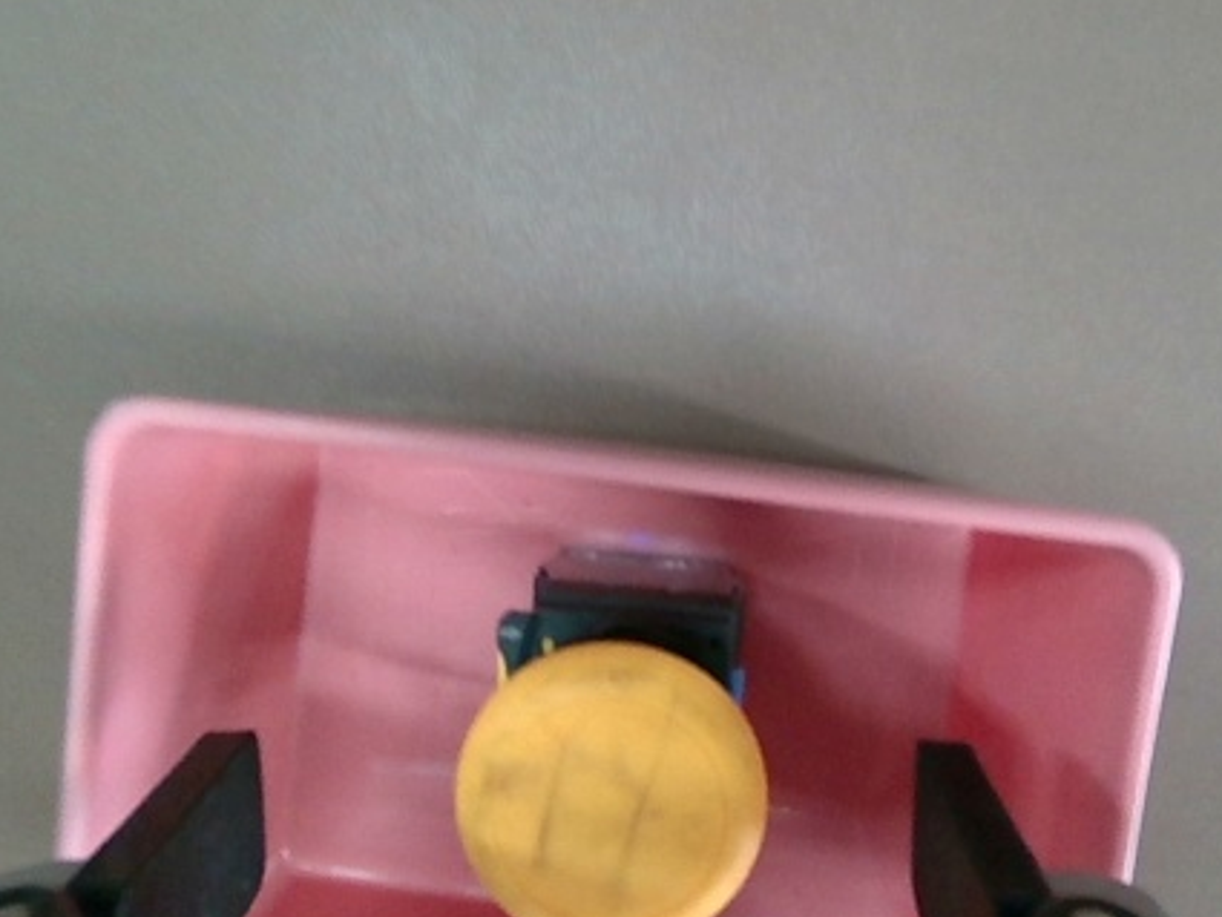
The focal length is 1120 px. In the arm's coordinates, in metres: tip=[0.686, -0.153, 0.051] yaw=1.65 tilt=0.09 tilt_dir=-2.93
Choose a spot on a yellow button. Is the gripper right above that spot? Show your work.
Yellow button: pixel (608, 791)
Spot straight below the gripper: (598, 768)
Offset right in the picture: about 0.004 m
Offset up in the picture: about 0.008 m (measured parallel to the ground, though from here the point appears below the landing spot)
Picture right, in the arm's axes = (cos(yaw), sin(yaw)) = (cos(1.65), sin(1.65)) = (-0.079, 0.997)
Picture up, in the arm's axes = (-sin(yaw), cos(yaw)) = (-0.997, -0.079)
Move = offset right * picture right + offset up * picture up = 0.004 * (-0.079, 0.997) + 0.008 * (-0.997, -0.079) = (-0.008, 0.003) m
Goal = tip + move = (0.686, -0.153) + (-0.008, 0.003) = (0.678, -0.150) m
Distance to move = sqrt((-0.008)^2 + 0.003^2) = 0.009 m
Lined up (within 0.02 m)? 0.009 < 0.02, so yes
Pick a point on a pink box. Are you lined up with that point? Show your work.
Pink box: pixel (176, 533)
Spot straight below the gripper: (598, 768)
Offset right in the picture: about -0.061 m
Offset up in the picture: about 0.035 m
Picture right, in the arm's axes = (cos(yaw), sin(yaw)) = (cos(1.65), sin(1.65)) = (-0.079, 0.997)
Picture up, in the arm's axes = (-sin(yaw), cos(yaw)) = (-0.997, -0.079)
Move = offset right * picture right + offset up * picture up = -0.061 * (-0.079, 0.997) + 0.035 * (-0.997, -0.079) = (-0.030, -0.064) m
Goal = tip + move = (0.686, -0.153) + (-0.030, -0.064) = (0.656, -0.217) m
Distance to move = sqrt((-0.030)^2 + (-0.064)^2) = 0.071 m
Lined up (within 0.02 m)? 0.071 >= 0.02, so no
